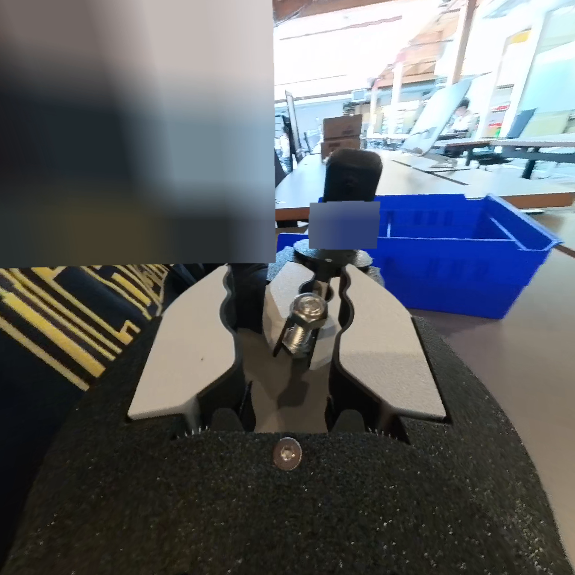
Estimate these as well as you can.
How much depth separates the spot at 563,433 from the spot at 429,79? Answer: 478 centimeters.
Work out how far the spot at 429,79 is from the spot at 282,331. Answer: 709 centimeters.
Give me the range from the camera to the spot at 282,331. Answer: 14 centimeters.
I'm wondering how far the spot at 552,107 is from the spot at 305,62. Answer: 438 centimeters.
